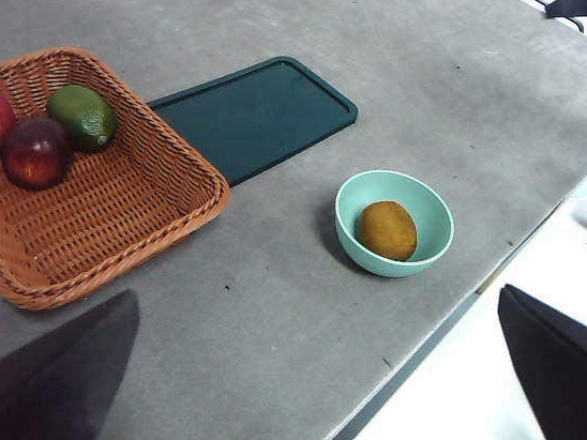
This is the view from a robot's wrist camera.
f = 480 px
> Suppose the picture is rotated 360 degrees. Which side of the gripper would the green fruit near 83,116 then be on, right or left?
Left
> Does a rightward nudge carry the dark red fruit near 38,151 toward the centre or away from the centre of the image?
Toward the centre
> If grasping right here misses the green fruit near 83,116, was the gripper too far to the left or right in the camera view?
Right
